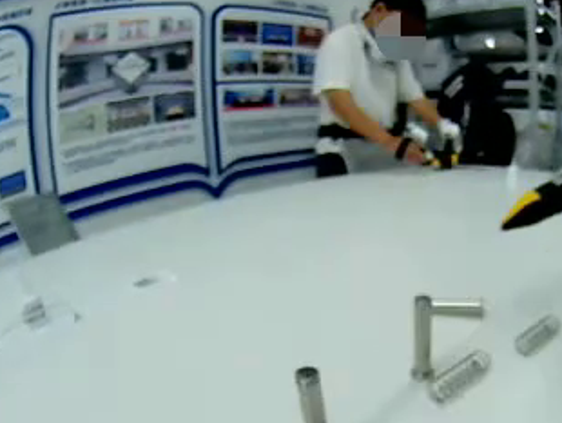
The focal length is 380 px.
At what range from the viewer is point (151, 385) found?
0.878 feet

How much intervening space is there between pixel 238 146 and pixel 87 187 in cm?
98.2

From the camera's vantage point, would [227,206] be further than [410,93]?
No

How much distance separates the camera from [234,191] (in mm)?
2510

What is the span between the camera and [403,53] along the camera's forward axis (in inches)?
52.95

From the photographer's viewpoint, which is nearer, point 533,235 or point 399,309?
point 399,309

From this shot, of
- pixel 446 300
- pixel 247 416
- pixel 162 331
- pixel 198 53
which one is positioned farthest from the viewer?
pixel 198 53

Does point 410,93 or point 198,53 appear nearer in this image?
point 410,93

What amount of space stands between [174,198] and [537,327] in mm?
2226

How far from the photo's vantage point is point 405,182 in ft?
3.740

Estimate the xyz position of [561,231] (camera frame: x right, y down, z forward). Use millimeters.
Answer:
(454, 14, 510)

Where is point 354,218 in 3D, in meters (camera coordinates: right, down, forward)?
(0.139, 0.013, 0.720)

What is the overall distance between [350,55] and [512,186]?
2.471ft

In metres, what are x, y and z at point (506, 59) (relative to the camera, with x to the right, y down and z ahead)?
(1.682, -1.335, 2.555)

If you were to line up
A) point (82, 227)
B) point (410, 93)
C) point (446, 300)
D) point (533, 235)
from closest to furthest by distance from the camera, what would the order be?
point (446, 300) < point (533, 235) < point (410, 93) < point (82, 227)

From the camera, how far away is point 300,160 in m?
2.749

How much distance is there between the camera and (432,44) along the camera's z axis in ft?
9.197

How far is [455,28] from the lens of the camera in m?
2.491

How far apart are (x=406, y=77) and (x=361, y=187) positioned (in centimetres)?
68.3

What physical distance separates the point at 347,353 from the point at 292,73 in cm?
257.8

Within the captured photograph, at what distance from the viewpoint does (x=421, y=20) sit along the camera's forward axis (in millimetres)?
1248

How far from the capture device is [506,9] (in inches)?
73.06

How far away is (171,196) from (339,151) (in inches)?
45.32
